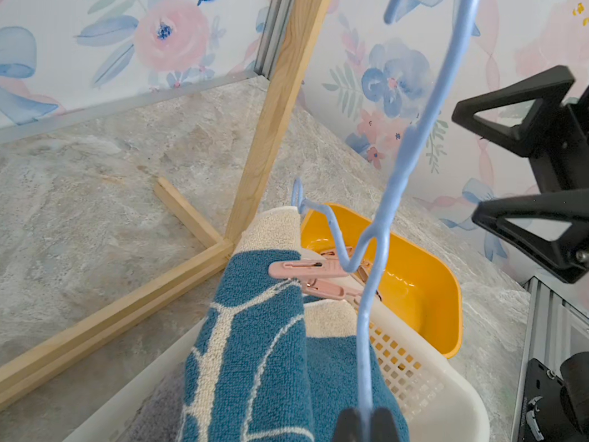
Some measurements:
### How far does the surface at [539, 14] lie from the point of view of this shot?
20.6 inches

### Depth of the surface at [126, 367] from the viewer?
15.3 inches

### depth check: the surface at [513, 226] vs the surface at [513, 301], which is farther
the surface at [513, 301]

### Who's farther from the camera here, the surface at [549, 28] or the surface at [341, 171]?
the surface at [341, 171]

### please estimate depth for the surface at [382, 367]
15.8 inches

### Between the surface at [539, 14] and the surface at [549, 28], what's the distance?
1.0 inches

